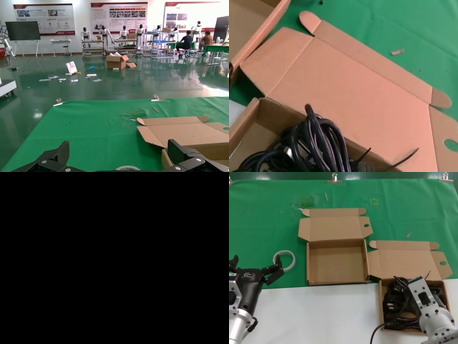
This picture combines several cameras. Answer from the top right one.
> Is pixel 452,72 nearer than 82 cm to the camera or not?
Yes
> Is pixel 304,73 nearer than 40 cm to the camera or not?
Yes
> Is pixel 401,106 nearer than 96 cm to the camera or not?
Yes
